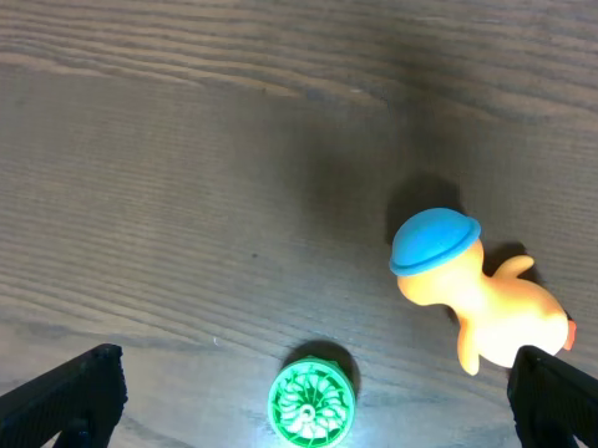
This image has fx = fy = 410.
i need the depth for the surface at (x=576, y=319)
Use metres.
Maybe 0.239 meters.

Identify whichever of the surface at (x=545, y=172) and the surface at (x=4, y=123) lies farther from the camera.
That's the surface at (x=4, y=123).

Please verify whether the lens is less than 0.5 meters from the surface at (x=408, y=137). Return a boolean.
true

So how far is the surface at (x=523, y=72) from the surface at (x=545, y=172), in metres?
My estimate is 0.070 meters.

